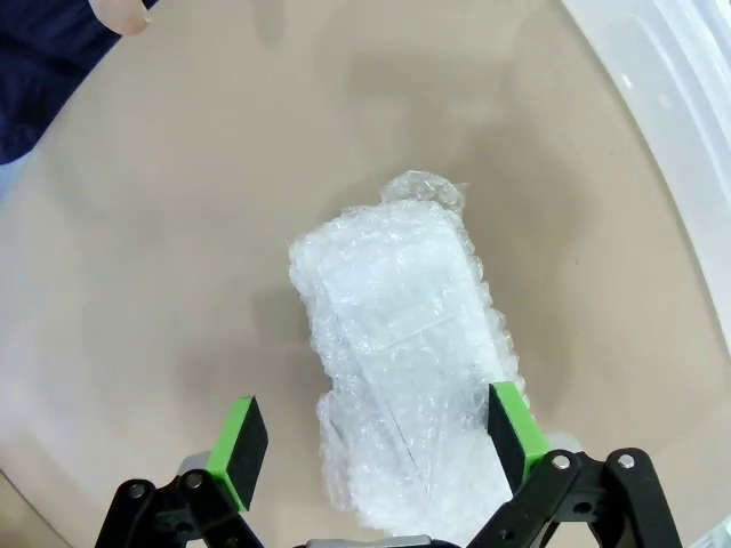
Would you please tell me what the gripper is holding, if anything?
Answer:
Nothing, its jaws are open
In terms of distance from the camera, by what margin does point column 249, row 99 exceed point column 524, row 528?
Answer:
12.0 cm
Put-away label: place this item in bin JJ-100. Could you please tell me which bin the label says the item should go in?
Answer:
Bin JJ-100
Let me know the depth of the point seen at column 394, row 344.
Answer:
12.8 cm
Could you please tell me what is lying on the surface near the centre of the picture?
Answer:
A bubble-wrapped white package
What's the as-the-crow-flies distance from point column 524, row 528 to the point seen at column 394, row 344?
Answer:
6.9 cm
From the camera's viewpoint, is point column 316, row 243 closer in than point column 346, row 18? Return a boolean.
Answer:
True
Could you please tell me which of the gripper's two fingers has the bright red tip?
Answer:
Neither finger has a red tip; both tips are green and black.
